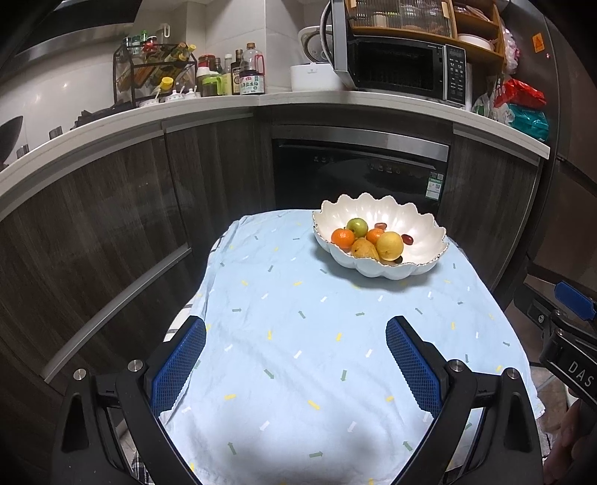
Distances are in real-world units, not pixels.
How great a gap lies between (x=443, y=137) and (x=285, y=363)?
26.28 inches

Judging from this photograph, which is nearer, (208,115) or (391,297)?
(391,297)

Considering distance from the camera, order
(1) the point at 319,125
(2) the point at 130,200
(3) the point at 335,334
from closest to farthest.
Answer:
1. (3) the point at 335,334
2. (2) the point at 130,200
3. (1) the point at 319,125

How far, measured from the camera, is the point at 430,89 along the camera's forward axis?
0.56 m

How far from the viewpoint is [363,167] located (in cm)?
65.6

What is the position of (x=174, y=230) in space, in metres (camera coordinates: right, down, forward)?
(-0.324, -0.063, 0.549)

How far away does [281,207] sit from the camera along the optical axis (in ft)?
2.92

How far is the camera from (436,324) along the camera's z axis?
0.30 metres

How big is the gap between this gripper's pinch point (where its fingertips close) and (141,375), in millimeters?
90

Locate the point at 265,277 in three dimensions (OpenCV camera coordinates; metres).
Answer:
(-0.054, 0.041, 0.410)

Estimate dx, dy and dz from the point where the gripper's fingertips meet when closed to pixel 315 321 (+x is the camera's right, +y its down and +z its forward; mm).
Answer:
(30, 65, 201)

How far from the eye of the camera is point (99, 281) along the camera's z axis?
37.0 centimetres

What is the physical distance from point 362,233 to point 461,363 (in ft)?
1.38

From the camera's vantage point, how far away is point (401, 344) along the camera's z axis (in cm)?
9.0

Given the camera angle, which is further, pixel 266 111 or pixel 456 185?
pixel 266 111

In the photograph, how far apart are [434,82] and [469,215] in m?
0.50

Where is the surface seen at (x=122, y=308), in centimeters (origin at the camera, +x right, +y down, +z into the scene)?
(-42.9, 13.6, 43.9)

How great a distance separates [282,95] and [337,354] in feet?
2.36

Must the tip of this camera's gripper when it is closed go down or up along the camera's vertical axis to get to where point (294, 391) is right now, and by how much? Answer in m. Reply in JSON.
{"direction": "down", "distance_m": 0.129}

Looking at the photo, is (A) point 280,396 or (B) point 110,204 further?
(B) point 110,204

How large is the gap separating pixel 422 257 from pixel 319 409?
35.3 centimetres

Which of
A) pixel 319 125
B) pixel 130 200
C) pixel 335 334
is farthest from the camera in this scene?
pixel 319 125

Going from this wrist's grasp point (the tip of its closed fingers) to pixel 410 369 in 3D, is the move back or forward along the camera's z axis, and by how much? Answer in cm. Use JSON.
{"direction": "back", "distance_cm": 5.1}

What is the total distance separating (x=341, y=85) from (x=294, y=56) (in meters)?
0.32

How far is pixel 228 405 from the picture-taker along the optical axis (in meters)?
0.22

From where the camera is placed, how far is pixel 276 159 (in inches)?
30.74

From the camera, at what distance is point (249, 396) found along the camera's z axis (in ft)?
0.76
